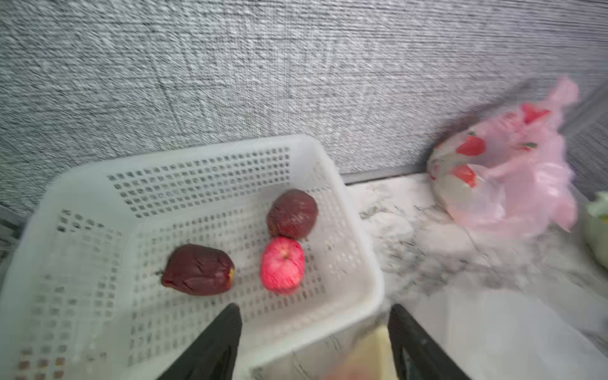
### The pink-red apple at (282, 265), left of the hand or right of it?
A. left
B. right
A

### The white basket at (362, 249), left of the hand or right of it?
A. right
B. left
A

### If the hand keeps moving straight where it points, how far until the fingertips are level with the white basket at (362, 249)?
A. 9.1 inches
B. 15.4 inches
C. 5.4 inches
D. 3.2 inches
C

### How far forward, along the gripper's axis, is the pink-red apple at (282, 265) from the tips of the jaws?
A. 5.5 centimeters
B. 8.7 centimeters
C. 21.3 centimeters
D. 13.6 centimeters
D

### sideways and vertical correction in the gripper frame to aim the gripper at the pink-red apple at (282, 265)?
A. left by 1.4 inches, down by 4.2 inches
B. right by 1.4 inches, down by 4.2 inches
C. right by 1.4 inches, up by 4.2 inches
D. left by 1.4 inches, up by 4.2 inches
A

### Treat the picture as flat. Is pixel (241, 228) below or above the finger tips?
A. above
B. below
A

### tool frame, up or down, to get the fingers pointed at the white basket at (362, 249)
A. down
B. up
A

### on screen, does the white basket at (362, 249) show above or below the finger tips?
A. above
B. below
A

